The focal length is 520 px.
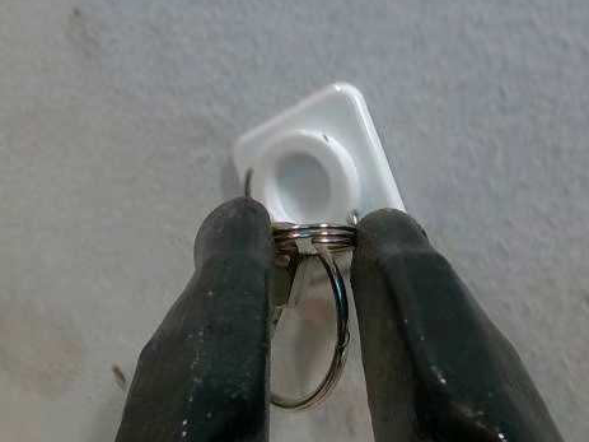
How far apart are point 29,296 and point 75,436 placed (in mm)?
61

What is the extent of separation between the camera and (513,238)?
0.111 meters

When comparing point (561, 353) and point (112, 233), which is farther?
point (112, 233)

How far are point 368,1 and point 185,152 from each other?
70 mm

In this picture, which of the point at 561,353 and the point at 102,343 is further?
the point at 102,343

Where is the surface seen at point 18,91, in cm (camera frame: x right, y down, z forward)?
(-11.0, -5.2, 20.1)

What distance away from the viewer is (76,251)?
0.637 ft

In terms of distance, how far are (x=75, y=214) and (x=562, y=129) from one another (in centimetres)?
16.3

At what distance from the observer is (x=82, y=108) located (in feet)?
0.595

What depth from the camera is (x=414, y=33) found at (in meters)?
0.113

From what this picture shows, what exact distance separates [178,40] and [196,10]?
11 mm

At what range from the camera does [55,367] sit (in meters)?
0.213

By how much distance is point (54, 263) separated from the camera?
204mm

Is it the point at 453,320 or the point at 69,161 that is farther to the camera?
the point at 69,161

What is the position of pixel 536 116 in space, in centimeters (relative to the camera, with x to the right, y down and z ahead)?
(4.9, -2.1, 10.5)

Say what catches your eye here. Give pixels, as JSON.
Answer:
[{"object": "metal key ring", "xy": [311, 293]}]

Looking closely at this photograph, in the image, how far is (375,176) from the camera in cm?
12.0

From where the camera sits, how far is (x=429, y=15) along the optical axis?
0.365ft
